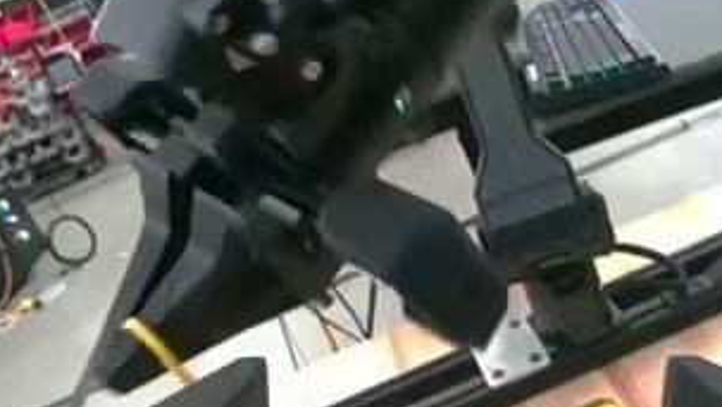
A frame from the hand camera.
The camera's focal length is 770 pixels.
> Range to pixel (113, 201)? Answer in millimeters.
Its depth is about 5097 mm.
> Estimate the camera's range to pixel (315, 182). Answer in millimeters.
It's roughly 227 mm from the lens.
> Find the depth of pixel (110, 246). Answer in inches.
175.6 in or so.
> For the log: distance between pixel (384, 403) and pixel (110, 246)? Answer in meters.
Just about 4.118 m.
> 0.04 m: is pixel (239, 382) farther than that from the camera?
yes
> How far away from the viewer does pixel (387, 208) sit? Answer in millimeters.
Pixel (387, 208) sits about 211 mm away.
